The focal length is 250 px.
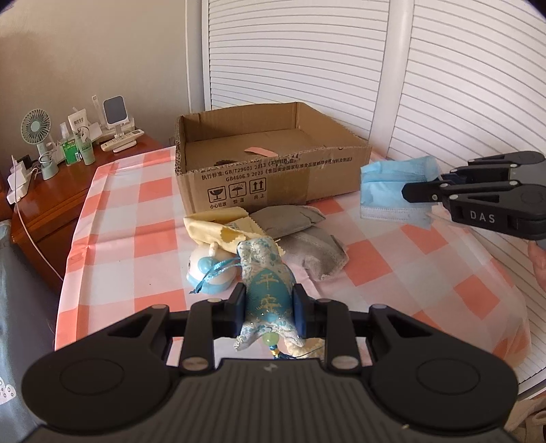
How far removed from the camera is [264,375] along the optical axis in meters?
0.056

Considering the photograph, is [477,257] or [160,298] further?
[477,257]

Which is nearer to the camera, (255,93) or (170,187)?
(170,187)

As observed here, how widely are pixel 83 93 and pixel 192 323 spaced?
0.966m

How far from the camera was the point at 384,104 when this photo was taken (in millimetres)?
446

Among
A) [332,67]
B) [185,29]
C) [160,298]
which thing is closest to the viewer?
[160,298]

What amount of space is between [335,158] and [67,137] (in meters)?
0.715

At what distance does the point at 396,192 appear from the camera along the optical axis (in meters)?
0.213

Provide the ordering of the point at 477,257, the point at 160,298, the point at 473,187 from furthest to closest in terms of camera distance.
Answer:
the point at 477,257
the point at 160,298
the point at 473,187

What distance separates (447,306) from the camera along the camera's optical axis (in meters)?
0.221

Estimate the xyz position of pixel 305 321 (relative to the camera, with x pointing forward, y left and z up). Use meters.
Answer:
(0.098, -0.014, -0.038)

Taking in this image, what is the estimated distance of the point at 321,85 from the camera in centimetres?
57.5

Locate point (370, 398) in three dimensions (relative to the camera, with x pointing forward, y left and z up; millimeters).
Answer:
(46, -23, -39)

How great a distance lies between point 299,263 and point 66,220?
55.0cm

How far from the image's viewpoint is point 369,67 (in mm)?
456

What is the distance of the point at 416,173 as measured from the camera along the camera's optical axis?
0.197 meters

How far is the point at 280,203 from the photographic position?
0.327 metres

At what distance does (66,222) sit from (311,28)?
30.26 inches

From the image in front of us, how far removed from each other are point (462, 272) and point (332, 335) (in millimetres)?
288

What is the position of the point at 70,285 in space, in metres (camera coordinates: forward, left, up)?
(0.230, 0.238, -0.067)

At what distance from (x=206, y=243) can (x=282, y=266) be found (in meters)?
0.091

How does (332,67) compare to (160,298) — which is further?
(332,67)

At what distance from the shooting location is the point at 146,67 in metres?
0.735
